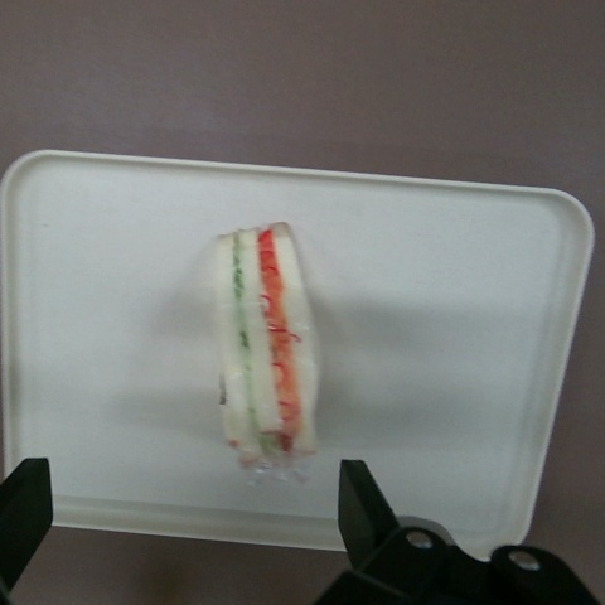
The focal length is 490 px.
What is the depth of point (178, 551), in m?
0.38
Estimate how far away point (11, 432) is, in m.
0.36
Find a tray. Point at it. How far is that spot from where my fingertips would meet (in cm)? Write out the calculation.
Where the fingertips would meet: at (199, 465), depth ≈ 16.3 cm
Tray: at (81, 252), depth ≈ 33.1 cm
Forward = object depth - fingertip depth = 33.1 - 16.3 = 16.8 cm
Right of the fingertips ≈ -9.2 cm
Down from the fingertips ≈ -9.1 cm
Total distance = sqrt(forward^2 + right^2 + down^2) = sqrt(16.8^2 + (-9.2)^2 + (-9.1)^2) = 21.2 cm
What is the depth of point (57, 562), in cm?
38.1
